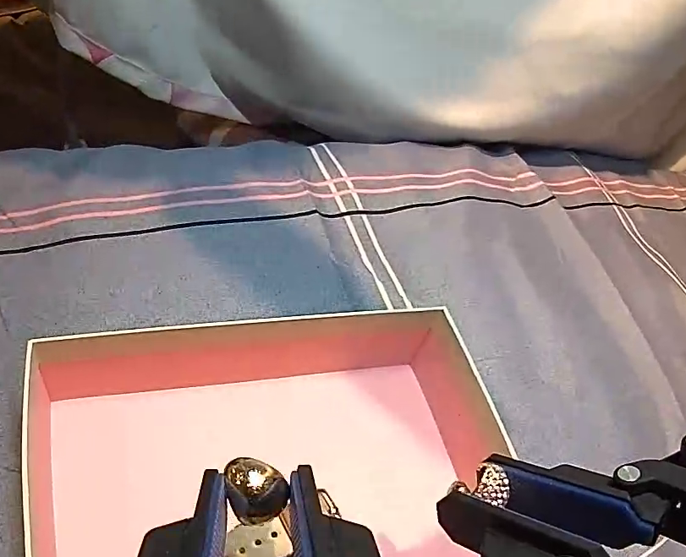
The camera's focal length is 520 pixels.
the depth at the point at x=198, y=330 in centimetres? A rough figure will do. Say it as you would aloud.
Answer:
Twenty-one centimetres.
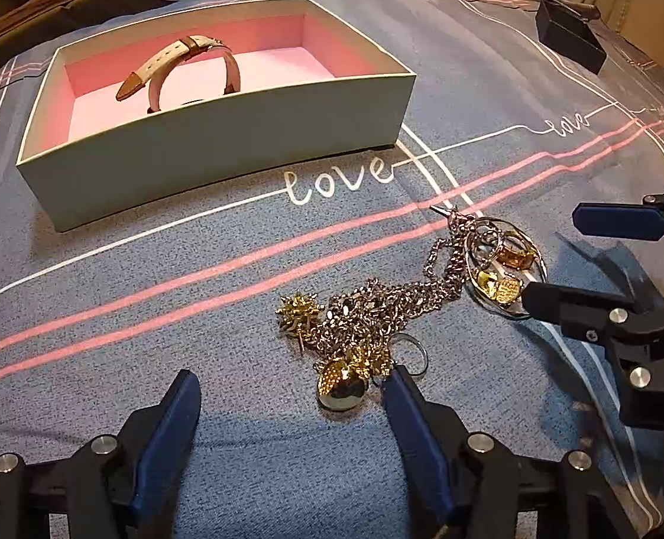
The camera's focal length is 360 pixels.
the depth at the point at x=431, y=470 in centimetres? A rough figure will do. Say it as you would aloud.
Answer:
Eight centimetres.
